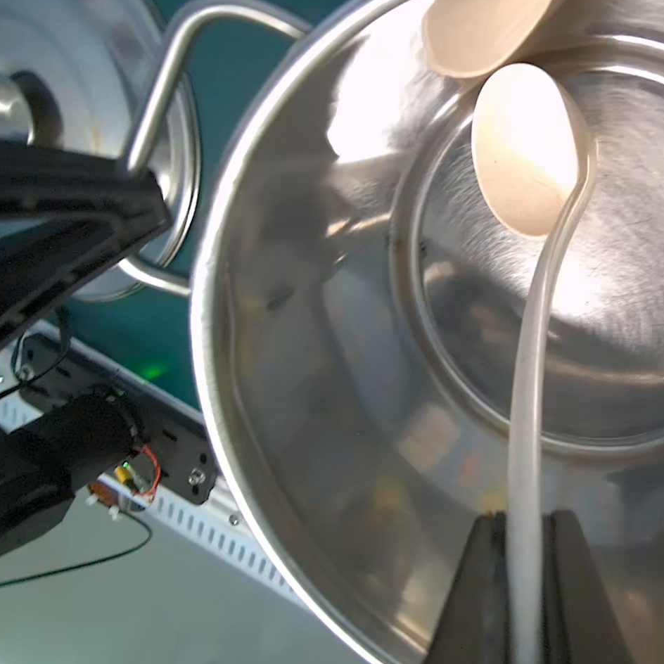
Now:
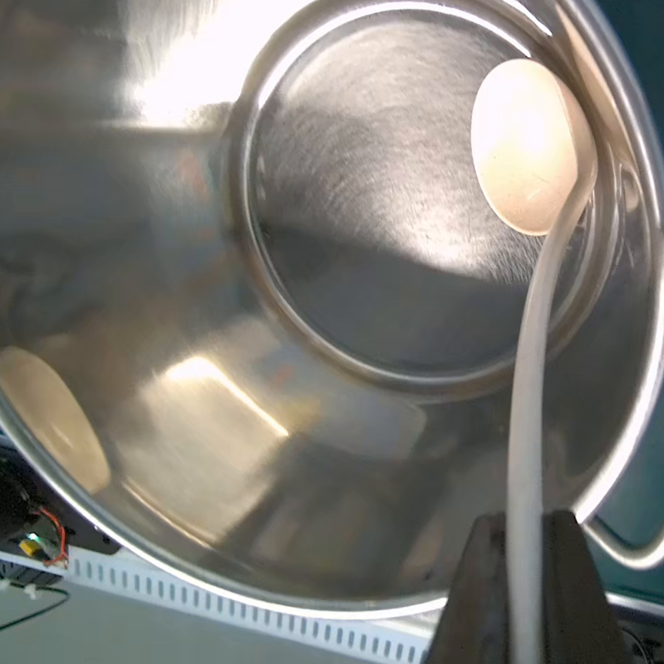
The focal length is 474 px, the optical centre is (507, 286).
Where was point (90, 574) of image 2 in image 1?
[170, 514]
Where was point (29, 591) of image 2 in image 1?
[113, 512]
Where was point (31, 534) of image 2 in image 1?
[125, 463]
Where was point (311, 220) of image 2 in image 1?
[473, 254]
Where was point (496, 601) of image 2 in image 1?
on the gripper
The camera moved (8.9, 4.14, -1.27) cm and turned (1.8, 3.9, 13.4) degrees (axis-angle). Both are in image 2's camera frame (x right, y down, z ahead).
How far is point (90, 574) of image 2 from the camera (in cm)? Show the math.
In image 1: (170, 514)
Lens distortion: small, but non-square pixels can throw off triangulation
Estimated depth ≈ 42.6 cm
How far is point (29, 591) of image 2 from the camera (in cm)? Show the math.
In image 1: (113, 512)
Lens distortion: small, but non-square pixels can throw off triangulation
Estimated depth ≈ 43.1 cm
